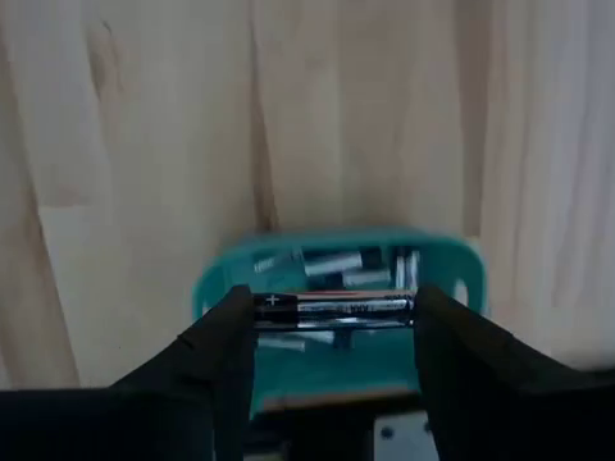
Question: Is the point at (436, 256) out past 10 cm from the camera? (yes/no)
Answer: yes

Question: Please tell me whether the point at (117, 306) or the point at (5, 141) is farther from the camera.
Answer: the point at (117, 306)

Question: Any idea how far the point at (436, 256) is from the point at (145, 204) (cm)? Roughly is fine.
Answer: 18 cm

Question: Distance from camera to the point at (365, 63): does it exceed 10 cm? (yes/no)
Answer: yes

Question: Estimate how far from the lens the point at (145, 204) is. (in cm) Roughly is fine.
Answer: The depth is 25 cm.

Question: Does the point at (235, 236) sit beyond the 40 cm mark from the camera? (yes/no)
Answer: no

